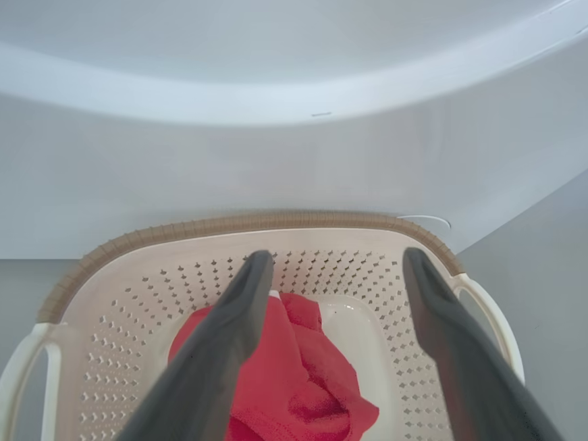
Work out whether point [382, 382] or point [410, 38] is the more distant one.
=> point [382, 382]
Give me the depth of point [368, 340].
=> 28.9 centimeters
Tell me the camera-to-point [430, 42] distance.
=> 15.9 centimeters
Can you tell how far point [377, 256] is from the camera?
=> 26.5 centimeters
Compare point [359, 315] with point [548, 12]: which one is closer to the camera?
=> point [548, 12]
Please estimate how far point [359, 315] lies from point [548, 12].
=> 25.5 centimeters
